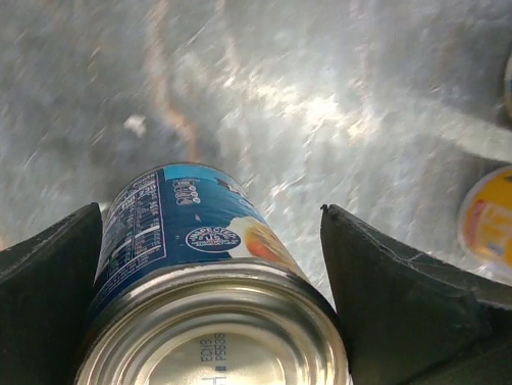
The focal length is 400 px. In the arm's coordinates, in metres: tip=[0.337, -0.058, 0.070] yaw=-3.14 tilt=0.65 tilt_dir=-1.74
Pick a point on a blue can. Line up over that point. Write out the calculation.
Blue can: at (183, 213)
Where the gripper would land: (211, 219)
Gap right in the picture ≈ -0.012 m
Gap up in the picture ≈ 0.009 m
Picture right, in the arm's axes = (cos(yaw), sin(yaw)) = (cos(-3.14), sin(-3.14)) = (-1.000, -0.002)
Picture up, in the arm's axes = (-sin(yaw), cos(yaw)) = (0.002, -1.000)
Move = gap right × picture right + gap up × picture up = -0.012 × (-1.000, -0.002) + 0.009 × (0.002, -1.000) = (0.012, -0.009) m
Goal = tip + move = (0.337, -0.058) + (0.012, -0.009) = (0.349, -0.067) m
Length of the move = √(0.012² + (-0.009)²) = 0.015 m
Lined up to begin with (within 0.02 m)? 0.015 < 0.02, so yes
